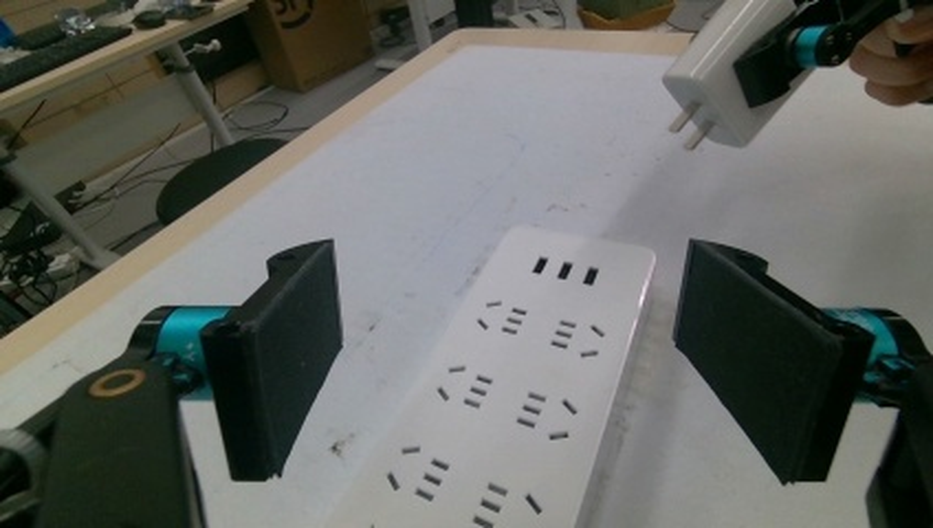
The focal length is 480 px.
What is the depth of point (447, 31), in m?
2.253
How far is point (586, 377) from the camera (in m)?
0.208
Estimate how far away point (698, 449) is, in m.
0.206
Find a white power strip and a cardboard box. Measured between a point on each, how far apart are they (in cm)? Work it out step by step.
White power strip: pixel (487, 458), depth ≈ 18.9 cm
Cardboard box: pixel (309, 31), depth ≈ 231.2 cm
Difference across the image ≈ 143.6 cm
Depth difference = 231.2 - 18.9 = 212.3 cm
Straight-line distance = √(difference across the image² + depth difference²) = √(143.6² + 212.3²) = 256.3 cm
